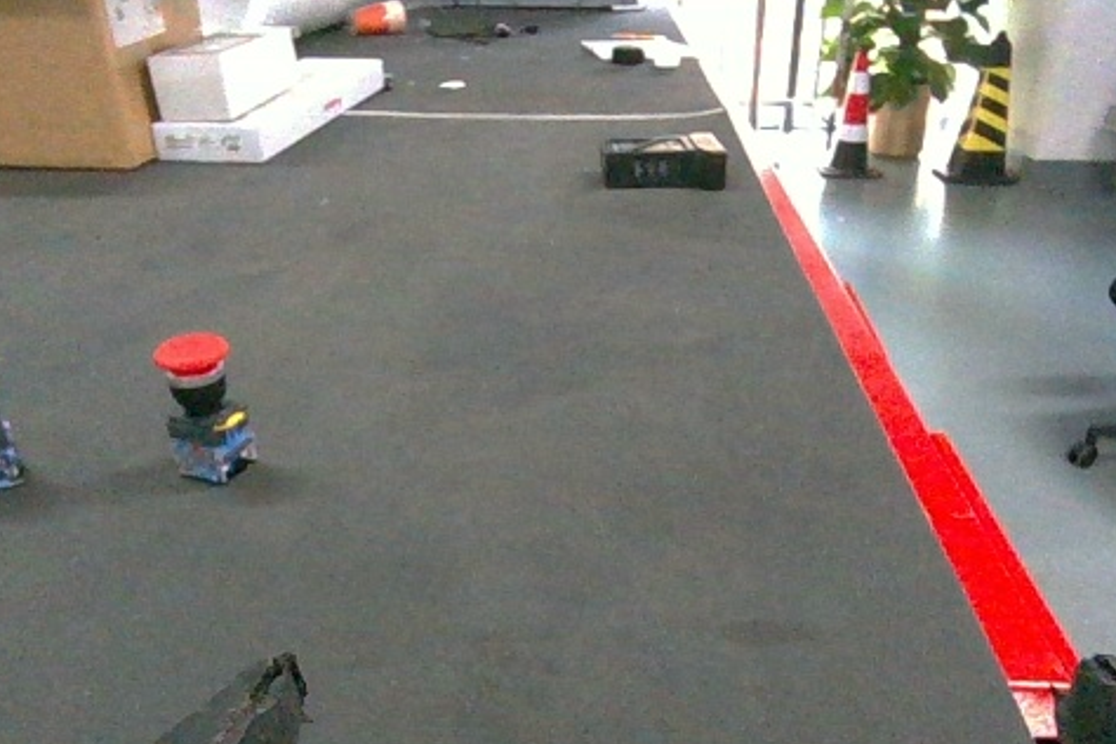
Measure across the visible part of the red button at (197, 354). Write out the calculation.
Actual size ≈ 3.9 cm
Edge pixels: (154, 354), (227, 354)
Apparent size = 227 - 154 = 73 px
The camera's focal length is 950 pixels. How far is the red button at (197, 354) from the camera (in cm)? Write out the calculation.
Distance = focal length · actual size / apparent size = 950 · 3.9 / 73 = 50.8 cm
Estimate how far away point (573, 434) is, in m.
0.602
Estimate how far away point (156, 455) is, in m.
0.567
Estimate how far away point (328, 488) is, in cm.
53.8
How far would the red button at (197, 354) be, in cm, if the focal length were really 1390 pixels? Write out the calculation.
Distance = focal length · actual size / apparent size = 1390 · 3.9 / 73 = 74.3 cm
